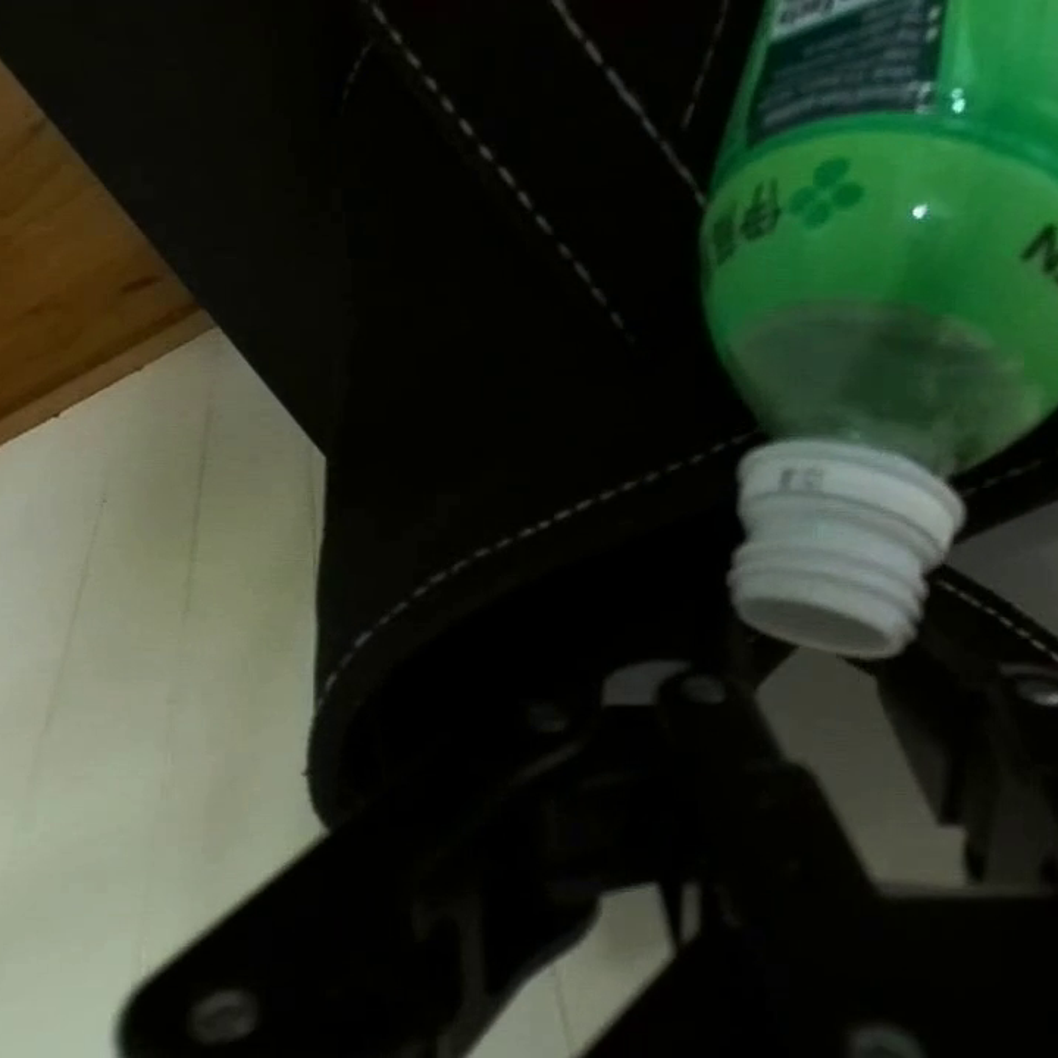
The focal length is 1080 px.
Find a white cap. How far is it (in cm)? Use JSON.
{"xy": [836, 550], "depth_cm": 14.5}
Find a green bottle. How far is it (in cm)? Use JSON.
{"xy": [933, 265], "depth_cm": 14.4}
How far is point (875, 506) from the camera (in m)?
0.15
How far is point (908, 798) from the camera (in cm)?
34.5
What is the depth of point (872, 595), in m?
0.14
